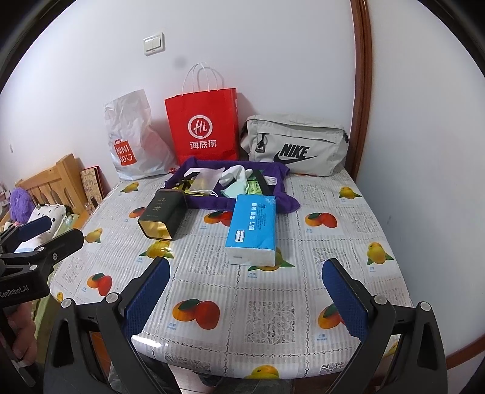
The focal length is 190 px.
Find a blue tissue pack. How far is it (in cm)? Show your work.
Position in the image: (250, 242)
Opposite edges: (228, 230), (275, 230)
Size in pixels = 275 - 228 = 47 px
True size: about 8.5 cm
Distance from the camera = focal length * true size / size in pixels = 190 * 8.5 / 47 = 34.4 cm
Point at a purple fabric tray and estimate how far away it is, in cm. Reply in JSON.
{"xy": [287, 204], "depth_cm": 44.9}
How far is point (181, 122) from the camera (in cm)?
56.1
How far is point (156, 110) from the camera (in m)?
0.625
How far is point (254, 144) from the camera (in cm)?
60.1
